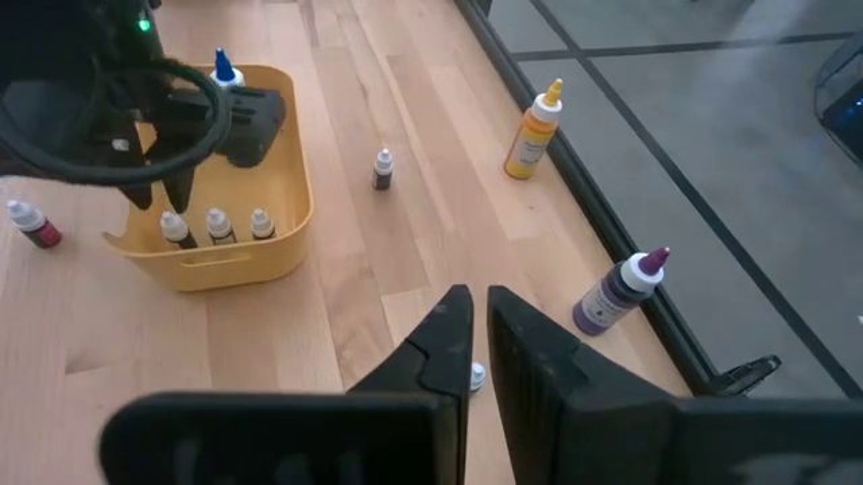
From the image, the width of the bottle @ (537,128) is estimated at 3.4 cm.
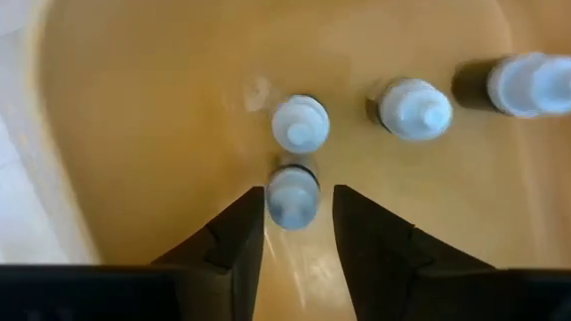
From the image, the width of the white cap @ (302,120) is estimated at 1.8 cm.
